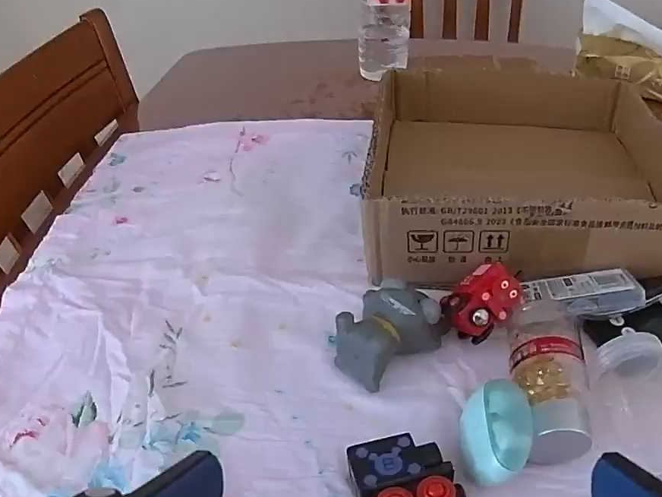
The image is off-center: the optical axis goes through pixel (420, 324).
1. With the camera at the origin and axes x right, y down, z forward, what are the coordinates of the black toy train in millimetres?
(-2, 80, 278)
